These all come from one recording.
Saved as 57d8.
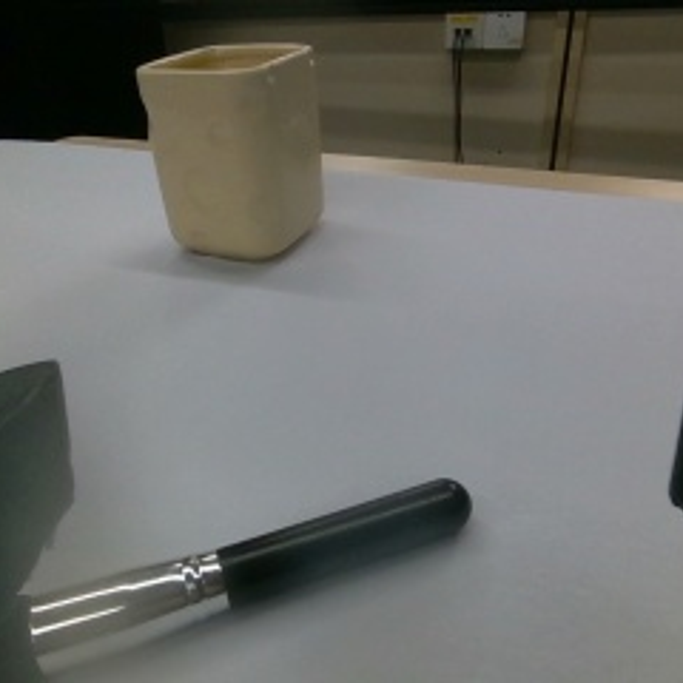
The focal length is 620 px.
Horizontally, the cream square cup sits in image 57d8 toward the left.
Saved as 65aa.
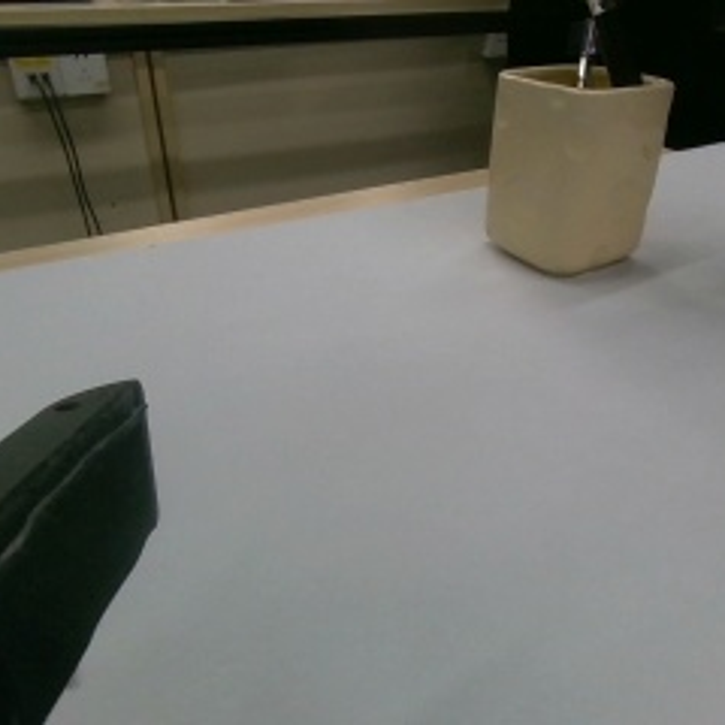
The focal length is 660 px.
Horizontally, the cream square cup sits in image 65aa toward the right.
